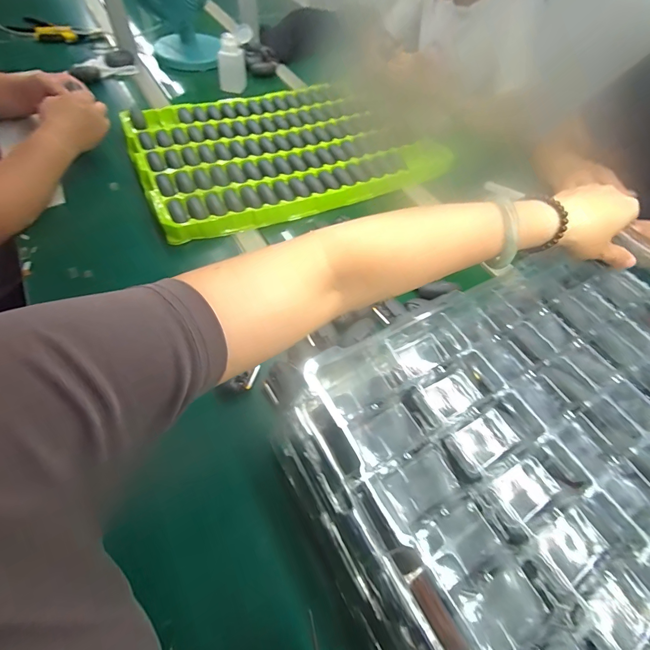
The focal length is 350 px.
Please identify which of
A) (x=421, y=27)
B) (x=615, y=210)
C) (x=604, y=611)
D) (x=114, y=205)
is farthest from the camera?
(x=421, y=27)

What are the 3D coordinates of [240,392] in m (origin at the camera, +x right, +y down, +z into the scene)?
(-0.103, 0.081, 0.422)

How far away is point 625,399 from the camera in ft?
1.112

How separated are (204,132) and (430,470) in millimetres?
752

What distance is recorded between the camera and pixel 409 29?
3.069 ft

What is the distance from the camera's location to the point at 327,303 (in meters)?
0.263

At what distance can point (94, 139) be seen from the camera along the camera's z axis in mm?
622

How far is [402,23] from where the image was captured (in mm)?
935

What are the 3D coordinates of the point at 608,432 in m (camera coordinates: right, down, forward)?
(0.260, 0.098, 0.319)

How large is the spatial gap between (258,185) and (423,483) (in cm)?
56.4

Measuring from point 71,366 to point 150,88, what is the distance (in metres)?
1.047

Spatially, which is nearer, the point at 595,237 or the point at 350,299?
the point at 350,299

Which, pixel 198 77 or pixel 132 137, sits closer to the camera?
pixel 132 137

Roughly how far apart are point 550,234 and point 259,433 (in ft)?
1.192

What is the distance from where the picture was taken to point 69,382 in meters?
0.157

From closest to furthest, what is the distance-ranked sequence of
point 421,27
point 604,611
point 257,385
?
1. point 604,611
2. point 257,385
3. point 421,27

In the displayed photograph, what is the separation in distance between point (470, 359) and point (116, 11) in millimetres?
1327

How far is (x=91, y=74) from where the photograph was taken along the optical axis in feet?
2.775

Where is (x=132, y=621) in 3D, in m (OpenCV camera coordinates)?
(-0.114, 0.175, 0.205)

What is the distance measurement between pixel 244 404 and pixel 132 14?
3.915 ft

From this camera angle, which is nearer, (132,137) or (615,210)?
(615,210)

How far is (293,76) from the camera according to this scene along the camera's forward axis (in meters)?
0.968

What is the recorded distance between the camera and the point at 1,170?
51.2 cm
